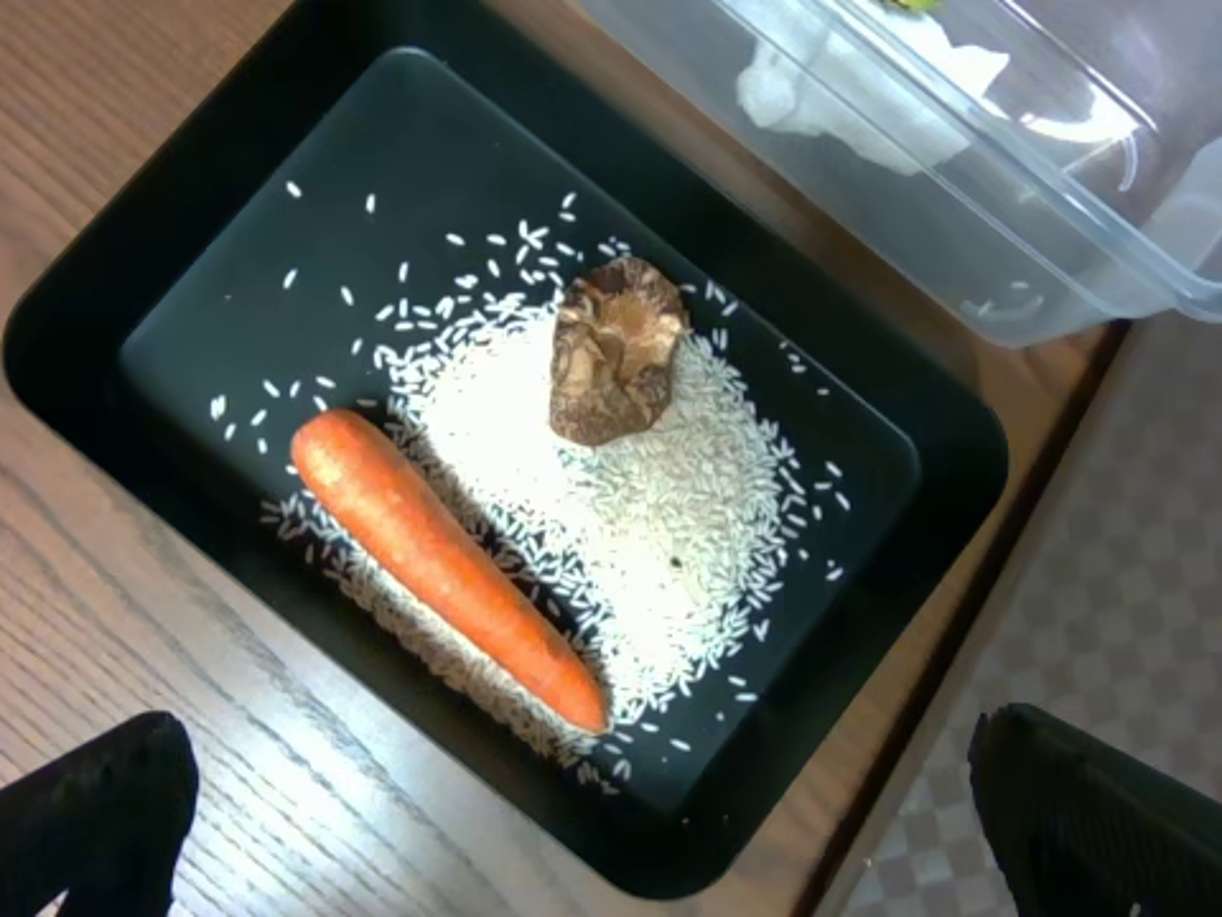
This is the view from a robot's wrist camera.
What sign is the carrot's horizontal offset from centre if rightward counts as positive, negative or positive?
negative
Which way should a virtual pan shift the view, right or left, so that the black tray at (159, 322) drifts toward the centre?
left
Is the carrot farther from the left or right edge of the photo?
right
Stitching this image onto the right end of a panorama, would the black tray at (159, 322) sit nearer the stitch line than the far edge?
yes
